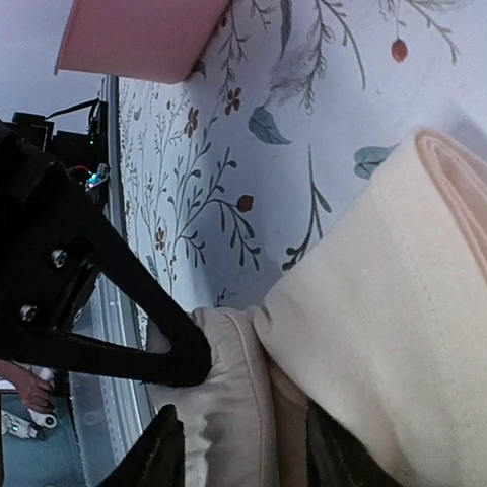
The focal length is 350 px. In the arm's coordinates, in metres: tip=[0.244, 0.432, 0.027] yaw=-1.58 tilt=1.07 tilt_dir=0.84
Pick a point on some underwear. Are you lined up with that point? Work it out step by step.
Underwear: pixel (402, 305)
Spot straight below the gripper: (293, 405)
Error right in the picture ≈ 0.045 m
Error up in the picture ≈ 0.032 m
Picture right, in the arm's axes = (cos(yaw), sin(yaw)) = (cos(-1.58), sin(-1.58)) = (-0.009, -1.000)
Picture up, in the arm's axes = (-sin(yaw), cos(yaw)) = (1.000, -0.009)
Move = error right × picture right + error up × picture up = 0.045 × (-0.009, -1.000) + 0.032 × (1.000, -0.009) = (0.032, -0.045) m
New position = tip + move = (0.244, 0.432) + (0.032, -0.045) = (0.276, 0.387) m
Distance to move = √(0.032² + (-0.045)²) = 0.055 m
Lined up (within 0.02 m)? 0.055 ≥ 0.02, so no
